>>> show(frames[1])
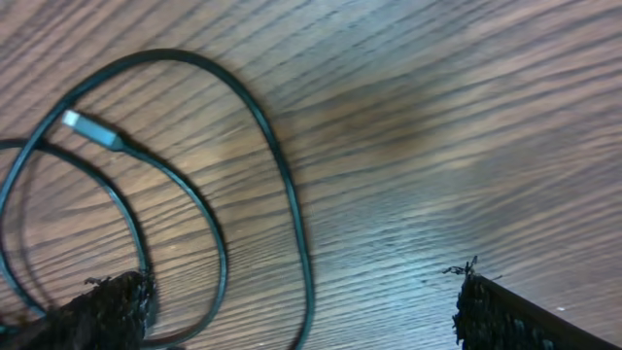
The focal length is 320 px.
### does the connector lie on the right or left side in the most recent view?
Left.

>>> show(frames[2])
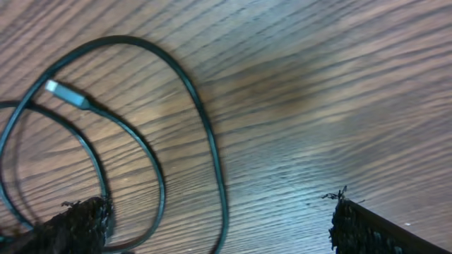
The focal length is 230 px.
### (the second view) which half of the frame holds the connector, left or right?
Left.

